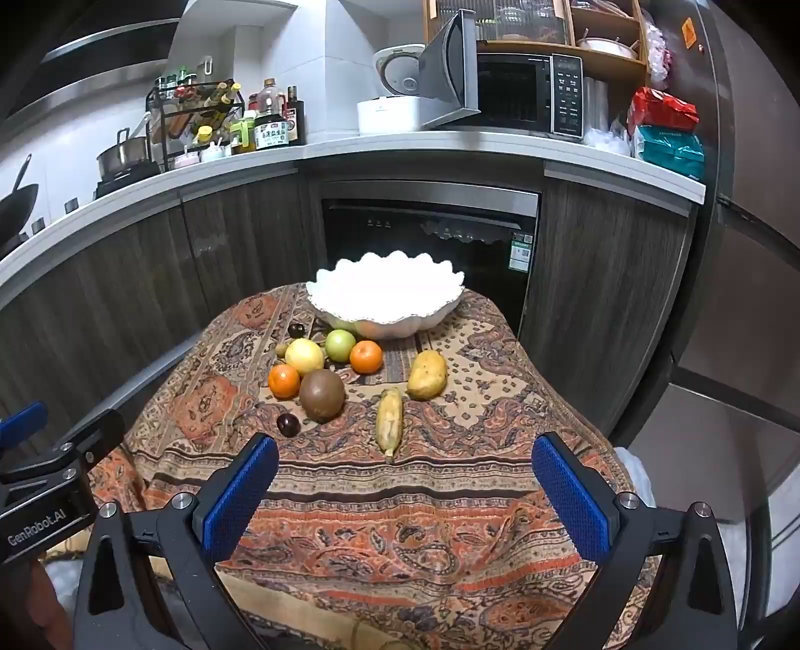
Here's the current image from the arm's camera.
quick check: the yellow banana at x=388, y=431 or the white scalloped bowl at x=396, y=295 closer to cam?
yellow banana
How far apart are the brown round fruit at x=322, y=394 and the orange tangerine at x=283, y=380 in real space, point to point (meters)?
0.070
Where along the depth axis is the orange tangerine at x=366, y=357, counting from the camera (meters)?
0.428
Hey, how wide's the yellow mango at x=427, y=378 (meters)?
0.047
